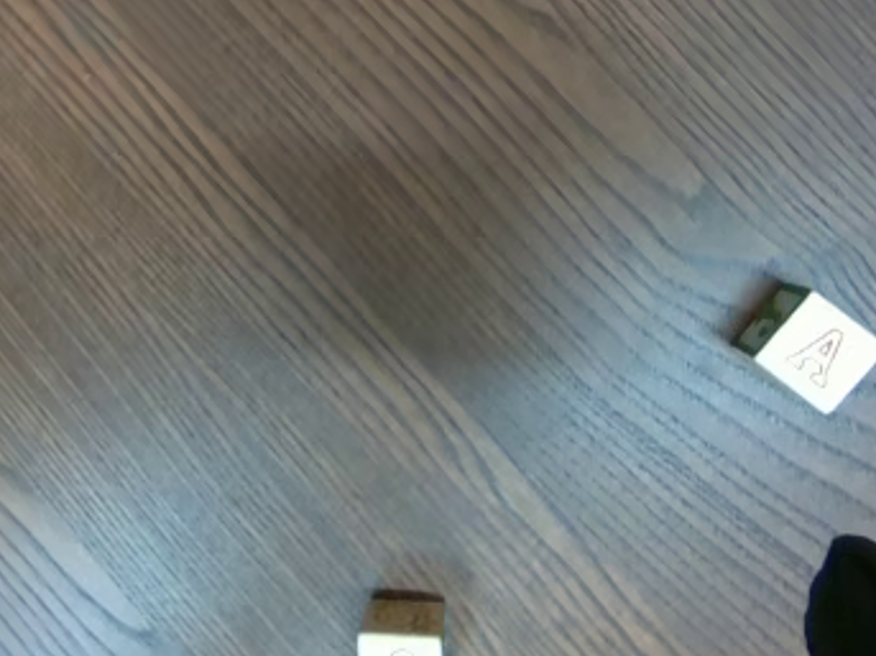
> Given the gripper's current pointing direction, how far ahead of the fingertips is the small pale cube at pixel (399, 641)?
roughly 14.5 centimetres
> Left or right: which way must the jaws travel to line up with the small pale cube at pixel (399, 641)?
right
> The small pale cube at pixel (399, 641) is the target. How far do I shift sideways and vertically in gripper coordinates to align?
1.3 centimetres to the right; 17.6 centimetres down
